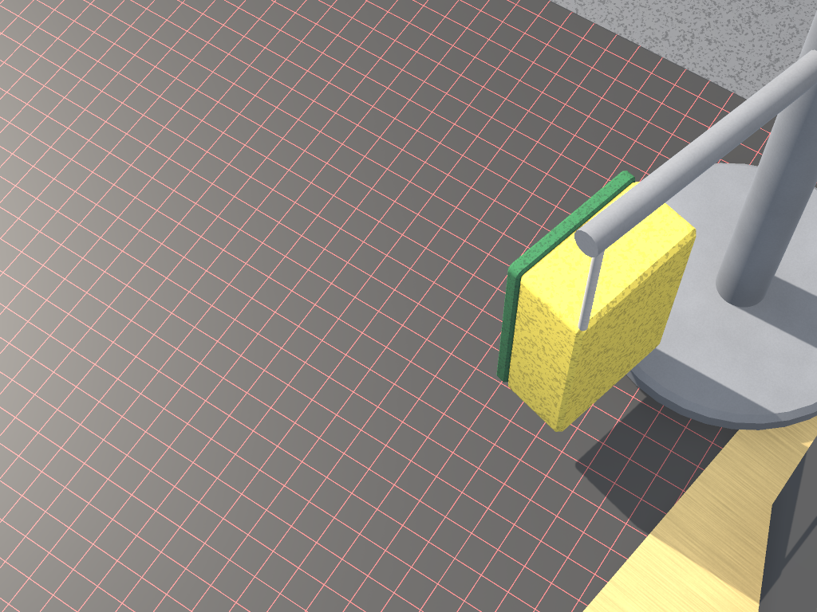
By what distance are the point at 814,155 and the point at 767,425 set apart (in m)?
0.147

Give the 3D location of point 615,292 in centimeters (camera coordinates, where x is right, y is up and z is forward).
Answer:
(7.7, 0.5, 53.4)

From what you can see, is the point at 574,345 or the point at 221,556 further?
the point at 221,556

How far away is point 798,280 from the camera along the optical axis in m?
0.678

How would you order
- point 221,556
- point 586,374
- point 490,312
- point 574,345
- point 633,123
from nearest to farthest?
1. point 574,345
2. point 586,374
3. point 221,556
4. point 490,312
5. point 633,123

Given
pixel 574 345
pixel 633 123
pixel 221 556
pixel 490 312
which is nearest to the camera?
pixel 574 345

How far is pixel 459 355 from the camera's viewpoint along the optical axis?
0.680 meters

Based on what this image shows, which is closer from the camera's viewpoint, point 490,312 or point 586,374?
point 586,374

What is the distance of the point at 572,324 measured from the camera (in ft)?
1.735

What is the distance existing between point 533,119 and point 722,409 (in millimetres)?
186

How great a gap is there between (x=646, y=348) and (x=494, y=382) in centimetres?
8.4

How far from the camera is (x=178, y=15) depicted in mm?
774

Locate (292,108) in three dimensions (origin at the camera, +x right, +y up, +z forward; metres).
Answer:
(-0.060, 0.103, 0.745)

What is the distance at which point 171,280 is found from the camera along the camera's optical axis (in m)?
0.701

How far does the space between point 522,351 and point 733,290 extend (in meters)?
0.133

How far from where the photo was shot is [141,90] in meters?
0.752

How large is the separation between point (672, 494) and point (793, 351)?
88 mm

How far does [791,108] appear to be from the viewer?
0.540 meters

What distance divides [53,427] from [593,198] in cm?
28.0

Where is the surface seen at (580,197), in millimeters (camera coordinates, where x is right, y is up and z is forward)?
(86, 55, 719)

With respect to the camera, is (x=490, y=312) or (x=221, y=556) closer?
(x=221, y=556)

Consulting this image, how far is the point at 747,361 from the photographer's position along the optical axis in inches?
25.96

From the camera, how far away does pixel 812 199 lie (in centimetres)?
69.8
